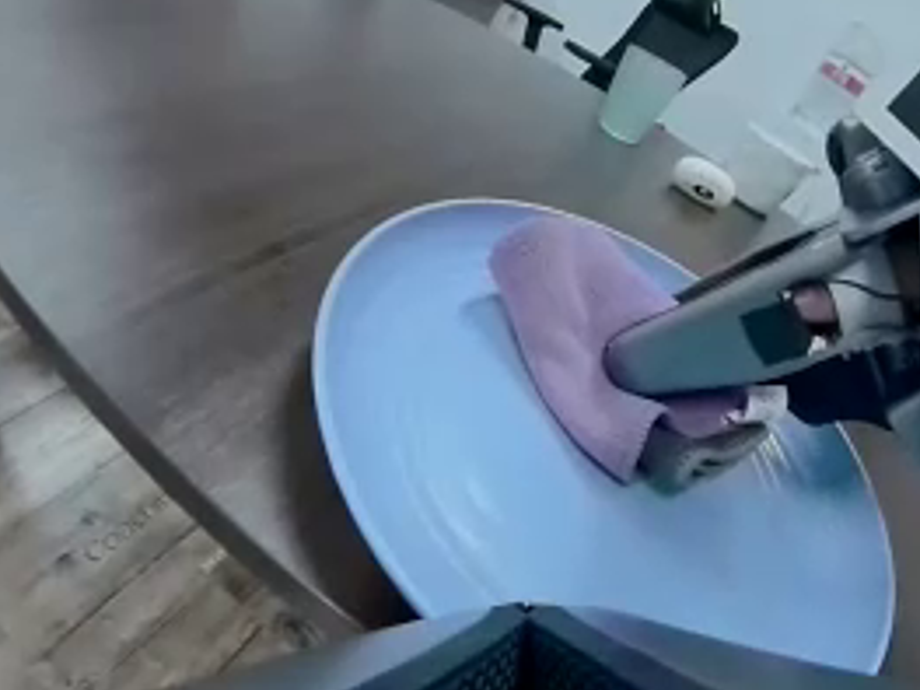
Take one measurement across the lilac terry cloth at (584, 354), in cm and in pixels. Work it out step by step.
Actual size ≈ 6.5 cm
Opposite edges: (539, 390), (663, 294)
Apparent size = √((663 - 539)² + (390 - 294)²) = 157 px
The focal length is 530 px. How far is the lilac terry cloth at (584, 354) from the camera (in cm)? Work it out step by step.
Depth = focal length × actual size / apparent size = 530 × 6.5 / 157 = 21.9 cm
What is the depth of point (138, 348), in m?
0.159
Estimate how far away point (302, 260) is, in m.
0.225
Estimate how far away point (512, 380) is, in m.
0.219
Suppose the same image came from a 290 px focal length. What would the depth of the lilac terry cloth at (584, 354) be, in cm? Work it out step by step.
Depth = focal length × actual size / apparent size = 290 × 6.5 / 157 = 12.0 cm
